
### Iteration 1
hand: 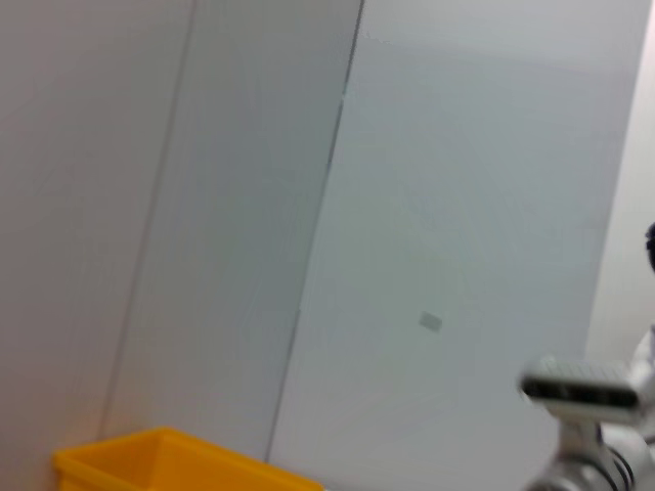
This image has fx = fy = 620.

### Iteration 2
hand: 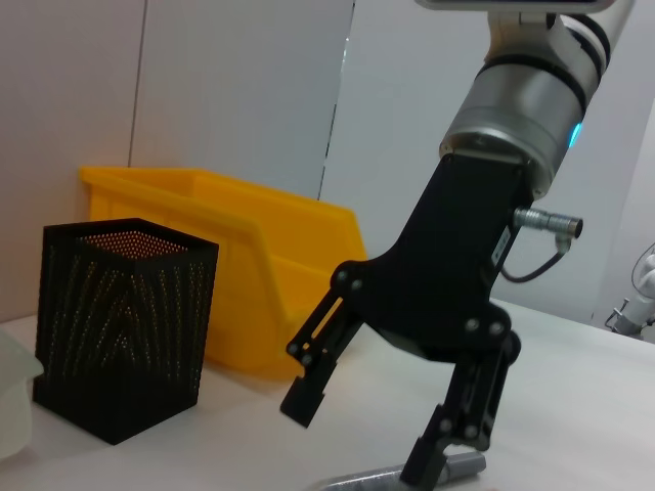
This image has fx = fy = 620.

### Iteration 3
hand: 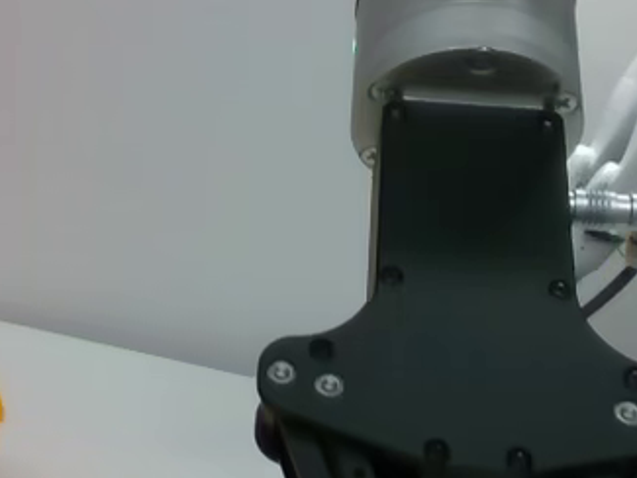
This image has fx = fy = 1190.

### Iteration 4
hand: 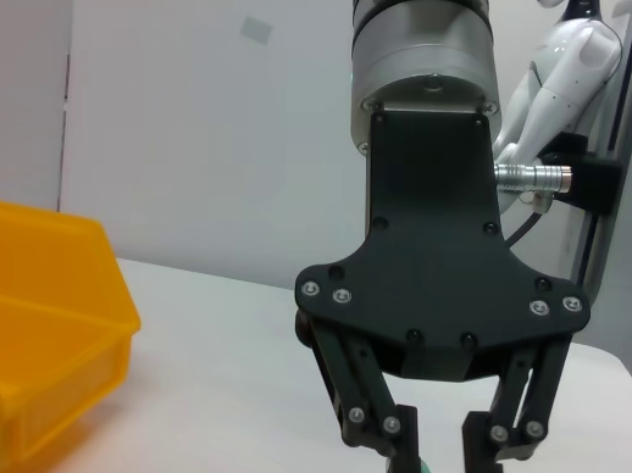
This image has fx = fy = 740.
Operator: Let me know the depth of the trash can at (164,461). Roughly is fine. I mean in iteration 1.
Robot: 61 cm
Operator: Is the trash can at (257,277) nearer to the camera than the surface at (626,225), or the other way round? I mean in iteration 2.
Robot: the trash can at (257,277)
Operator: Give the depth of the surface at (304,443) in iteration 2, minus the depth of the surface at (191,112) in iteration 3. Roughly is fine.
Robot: -41 cm
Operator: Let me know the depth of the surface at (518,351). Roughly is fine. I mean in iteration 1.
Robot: 85 cm
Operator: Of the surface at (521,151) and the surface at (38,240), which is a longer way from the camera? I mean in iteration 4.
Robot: the surface at (521,151)
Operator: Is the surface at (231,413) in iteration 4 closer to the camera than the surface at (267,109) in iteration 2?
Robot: yes
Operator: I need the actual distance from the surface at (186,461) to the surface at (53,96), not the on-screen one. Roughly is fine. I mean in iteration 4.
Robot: 48 cm
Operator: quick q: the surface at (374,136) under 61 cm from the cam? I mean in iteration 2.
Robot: no
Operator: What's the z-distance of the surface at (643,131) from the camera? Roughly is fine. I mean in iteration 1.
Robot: 245 cm
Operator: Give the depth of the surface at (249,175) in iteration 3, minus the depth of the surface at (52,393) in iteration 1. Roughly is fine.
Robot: 30 cm
